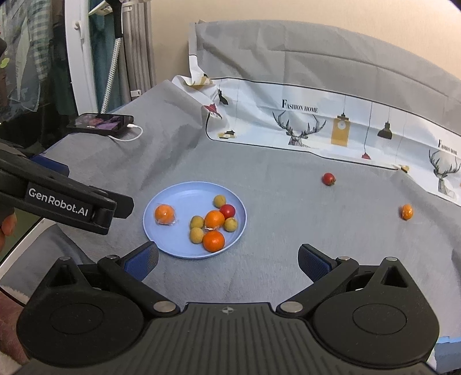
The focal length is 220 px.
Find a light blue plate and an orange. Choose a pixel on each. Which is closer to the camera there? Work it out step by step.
Light blue plate: at (191, 199), depth ~ 45.0 cm
Orange: at (213, 241), depth ~ 34.6 cm
Depths: 34.6 < 45.0
Answer: orange
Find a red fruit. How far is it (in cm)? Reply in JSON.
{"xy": [228, 210], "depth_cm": 40.9}
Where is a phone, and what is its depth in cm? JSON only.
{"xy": [103, 124], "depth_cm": 38.2}
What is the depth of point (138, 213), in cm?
40.0
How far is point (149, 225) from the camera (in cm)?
38.2
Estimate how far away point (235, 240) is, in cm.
35.1
